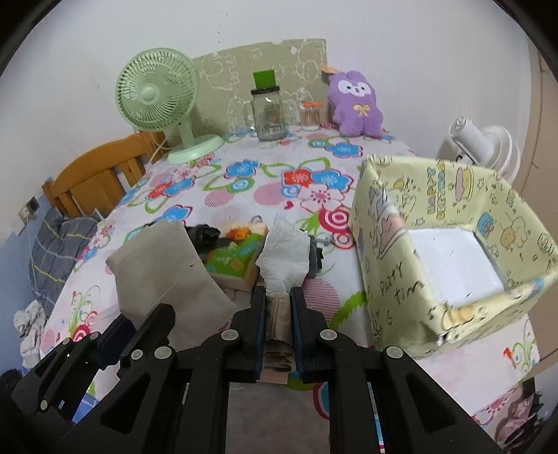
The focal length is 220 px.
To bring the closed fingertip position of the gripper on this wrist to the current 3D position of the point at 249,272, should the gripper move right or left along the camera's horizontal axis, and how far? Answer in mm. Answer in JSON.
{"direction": "left", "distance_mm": 27}

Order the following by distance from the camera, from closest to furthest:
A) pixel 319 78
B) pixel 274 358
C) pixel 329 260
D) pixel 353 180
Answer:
pixel 274 358 → pixel 329 260 → pixel 353 180 → pixel 319 78

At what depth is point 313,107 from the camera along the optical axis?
0.489m

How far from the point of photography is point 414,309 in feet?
0.267

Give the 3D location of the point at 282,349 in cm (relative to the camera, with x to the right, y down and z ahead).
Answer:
(0.2, 5.2, 9.3)

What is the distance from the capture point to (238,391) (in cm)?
13.9

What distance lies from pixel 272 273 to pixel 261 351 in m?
0.052

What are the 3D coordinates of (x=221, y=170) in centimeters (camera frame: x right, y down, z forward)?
(-11.4, -14.1, 41.6)

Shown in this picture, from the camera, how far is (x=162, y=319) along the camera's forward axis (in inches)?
4.33

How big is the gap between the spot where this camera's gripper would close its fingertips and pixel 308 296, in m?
0.073

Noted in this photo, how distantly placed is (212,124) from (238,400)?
70.2 cm

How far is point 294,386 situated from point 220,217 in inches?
9.32

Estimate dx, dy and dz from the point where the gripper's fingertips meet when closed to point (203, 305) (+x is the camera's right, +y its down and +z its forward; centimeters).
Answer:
(-5.3, 1.0, 1.1)

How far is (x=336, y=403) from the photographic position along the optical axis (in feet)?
0.156

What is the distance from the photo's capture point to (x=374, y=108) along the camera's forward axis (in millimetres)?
438

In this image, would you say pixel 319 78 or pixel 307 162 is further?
pixel 319 78

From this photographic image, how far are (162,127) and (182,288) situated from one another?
18.30 inches

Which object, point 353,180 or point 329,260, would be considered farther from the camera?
point 353,180

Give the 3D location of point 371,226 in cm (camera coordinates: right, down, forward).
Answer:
(6.9, -1.0, 14.8)

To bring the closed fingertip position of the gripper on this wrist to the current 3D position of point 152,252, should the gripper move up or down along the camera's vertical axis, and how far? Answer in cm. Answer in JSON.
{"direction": "up", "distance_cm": 2.8}

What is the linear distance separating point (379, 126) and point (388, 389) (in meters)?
0.575

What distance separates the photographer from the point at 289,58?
0.450 m

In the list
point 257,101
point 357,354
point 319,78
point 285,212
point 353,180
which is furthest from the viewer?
point 319,78

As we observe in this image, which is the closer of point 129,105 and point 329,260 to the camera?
point 329,260

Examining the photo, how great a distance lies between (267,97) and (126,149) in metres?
0.553

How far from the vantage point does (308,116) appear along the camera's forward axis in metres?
0.509

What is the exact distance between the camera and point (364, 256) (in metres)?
0.175
